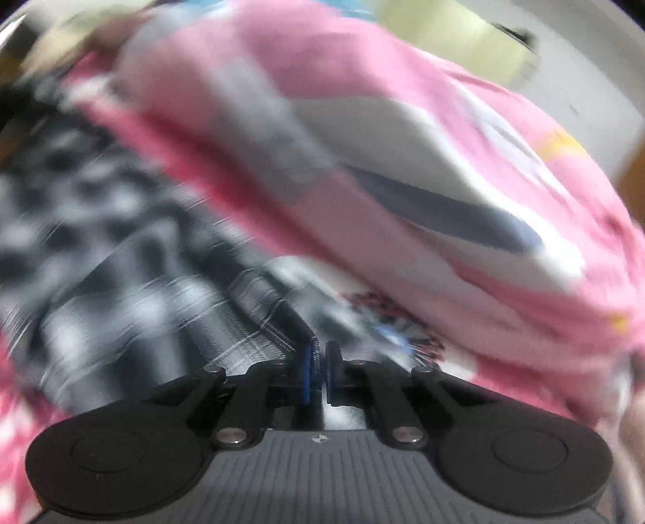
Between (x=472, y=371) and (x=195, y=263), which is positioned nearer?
(x=195, y=263)

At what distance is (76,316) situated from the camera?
0.122 m

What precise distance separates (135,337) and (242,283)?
9.7 cm

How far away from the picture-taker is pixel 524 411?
0.058 metres

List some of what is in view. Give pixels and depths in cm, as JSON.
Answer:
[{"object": "shirt", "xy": [141, 290], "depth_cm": 16.3}]

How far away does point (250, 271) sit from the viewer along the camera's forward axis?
0.238m

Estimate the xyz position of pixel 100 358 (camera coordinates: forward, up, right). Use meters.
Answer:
(0.118, -0.041, -0.112)

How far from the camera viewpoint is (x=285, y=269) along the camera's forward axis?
26.6cm

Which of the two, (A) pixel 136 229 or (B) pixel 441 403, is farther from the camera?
(A) pixel 136 229

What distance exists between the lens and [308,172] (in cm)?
31.9

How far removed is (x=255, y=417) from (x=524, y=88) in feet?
8.571

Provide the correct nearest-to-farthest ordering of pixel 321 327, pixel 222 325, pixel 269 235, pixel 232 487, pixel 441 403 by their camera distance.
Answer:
pixel 232 487 < pixel 441 403 < pixel 222 325 < pixel 321 327 < pixel 269 235

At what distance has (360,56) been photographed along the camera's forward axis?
0.250m

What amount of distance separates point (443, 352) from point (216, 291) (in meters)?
0.239

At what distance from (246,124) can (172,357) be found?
285 millimetres

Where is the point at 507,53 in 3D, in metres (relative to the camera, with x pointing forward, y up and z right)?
(1.274, 1.494, 1.238)

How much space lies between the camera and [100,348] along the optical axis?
0.122 m

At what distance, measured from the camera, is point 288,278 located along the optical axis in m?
0.258
